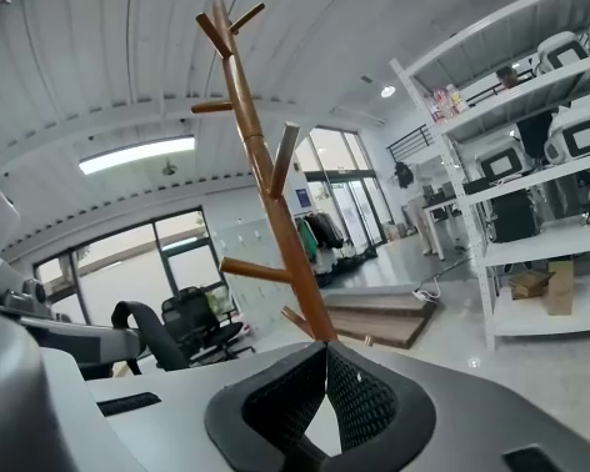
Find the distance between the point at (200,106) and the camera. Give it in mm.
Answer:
The point at (200,106) sits about 281 mm away.
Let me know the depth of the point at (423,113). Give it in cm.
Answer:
Somewhere near 82.3 cm.
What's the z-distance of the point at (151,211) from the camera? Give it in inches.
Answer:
Close to 119.7 in.
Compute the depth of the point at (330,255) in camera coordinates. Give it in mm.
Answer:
It's roughly 4180 mm from the lens.
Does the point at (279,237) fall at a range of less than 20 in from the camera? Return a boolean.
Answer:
True
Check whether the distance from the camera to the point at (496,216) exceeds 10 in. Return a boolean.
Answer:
True
